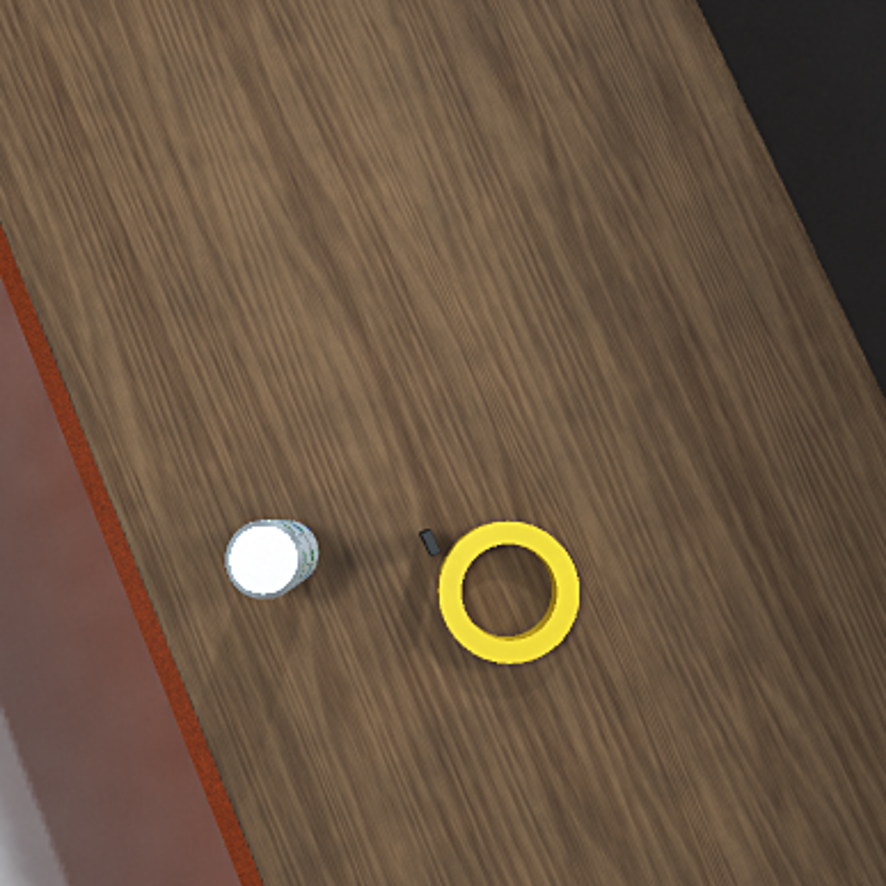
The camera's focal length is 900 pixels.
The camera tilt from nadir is 6°.
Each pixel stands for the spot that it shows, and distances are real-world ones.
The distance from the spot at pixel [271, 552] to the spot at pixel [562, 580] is 0.243 meters.
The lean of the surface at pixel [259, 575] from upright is 90°.
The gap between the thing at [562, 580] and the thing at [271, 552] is 0.099 meters.
